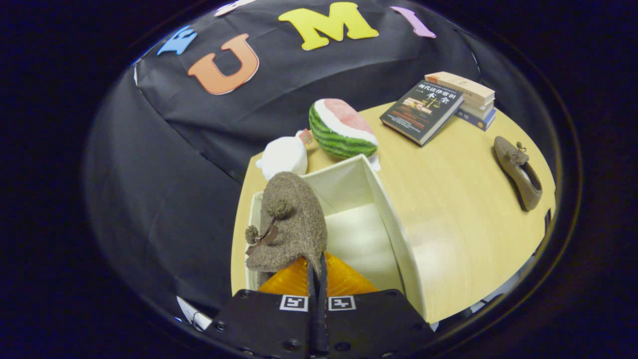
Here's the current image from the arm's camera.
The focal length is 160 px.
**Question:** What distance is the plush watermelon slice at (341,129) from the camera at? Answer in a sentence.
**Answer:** Along the camera's viewing axis, the plush watermelon slice at (341,129) is 0.35 m out.

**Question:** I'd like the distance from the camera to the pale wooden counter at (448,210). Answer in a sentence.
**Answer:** The pale wooden counter at (448,210) sits 0.25 m from the camera.

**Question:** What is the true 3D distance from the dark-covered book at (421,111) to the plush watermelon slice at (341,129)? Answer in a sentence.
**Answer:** The dark-covered book at (421,111) and the plush watermelon slice at (341,129) are 0.26 m apart.

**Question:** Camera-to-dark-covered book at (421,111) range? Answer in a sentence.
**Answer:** The distance between the camera and the dark-covered book at (421,111) comes out to 0.36 m.

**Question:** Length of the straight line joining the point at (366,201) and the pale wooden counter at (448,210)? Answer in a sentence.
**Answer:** Measured in 3D, the distance from the point at (366,201) to the pale wooden counter at (448,210) is 0.18 m.

